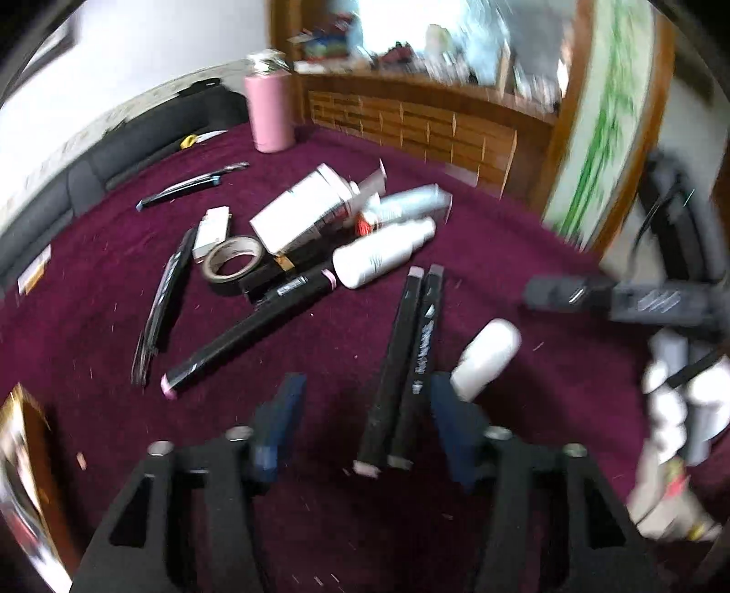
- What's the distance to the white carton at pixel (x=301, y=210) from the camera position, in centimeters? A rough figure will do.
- Maybe 20 cm.
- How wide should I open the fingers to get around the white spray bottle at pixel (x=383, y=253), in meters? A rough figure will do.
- Something like 0.03 m.
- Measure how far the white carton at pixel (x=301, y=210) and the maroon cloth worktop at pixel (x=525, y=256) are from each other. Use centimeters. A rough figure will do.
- Close to 21 cm.
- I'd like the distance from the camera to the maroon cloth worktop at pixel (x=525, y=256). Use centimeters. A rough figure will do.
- Roughly 24 cm.
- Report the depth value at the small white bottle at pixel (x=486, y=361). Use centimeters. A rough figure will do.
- Roughly 16 cm.
